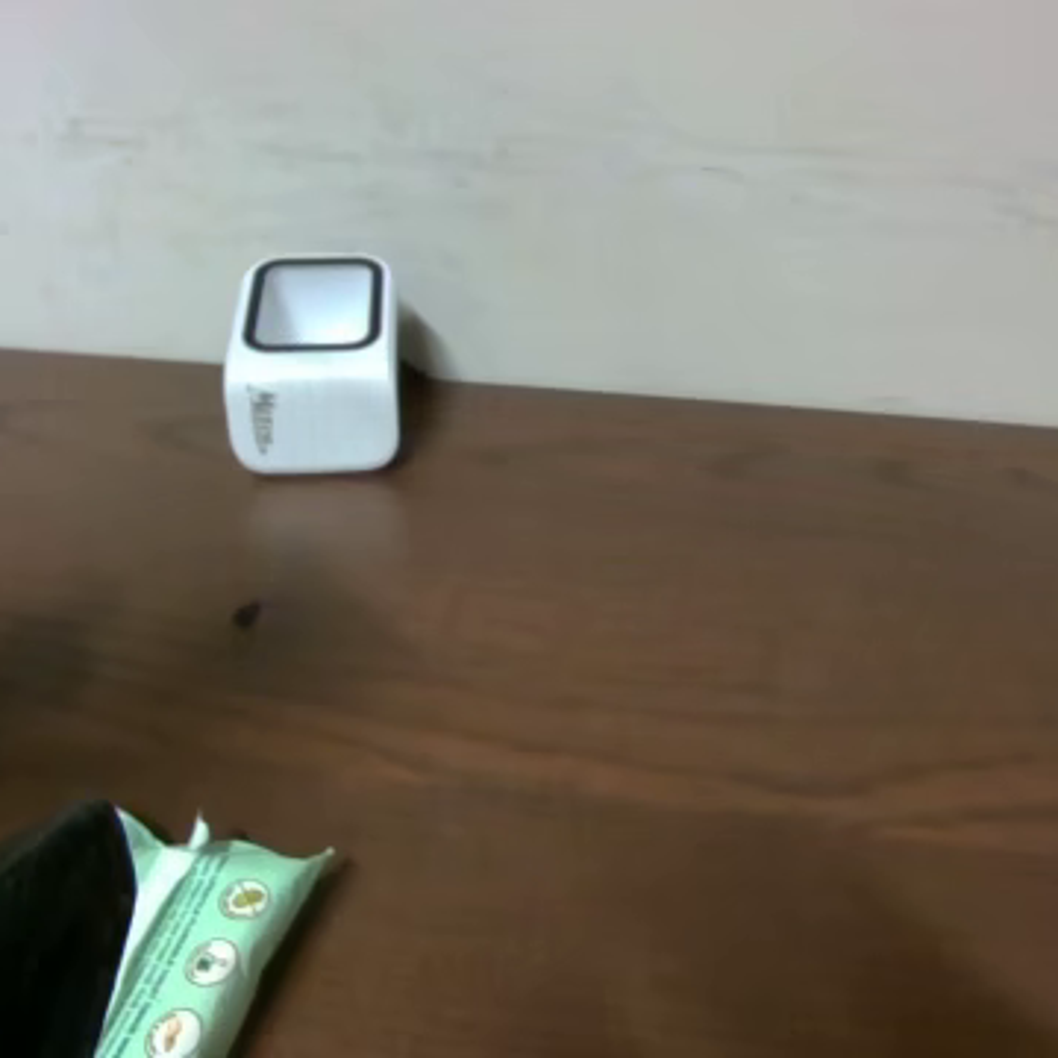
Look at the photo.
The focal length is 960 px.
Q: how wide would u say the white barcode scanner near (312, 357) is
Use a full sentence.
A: The breadth of the white barcode scanner near (312, 357) is about 3.5 inches.
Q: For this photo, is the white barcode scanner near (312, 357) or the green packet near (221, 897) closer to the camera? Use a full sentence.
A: Of the white barcode scanner near (312, 357) and the green packet near (221, 897), the camera is closer to the green packet.
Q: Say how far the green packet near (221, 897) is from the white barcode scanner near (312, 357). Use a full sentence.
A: The distance from the green packet near (221, 897) to the white barcode scanner near (312, 357) is 12.0 inches.
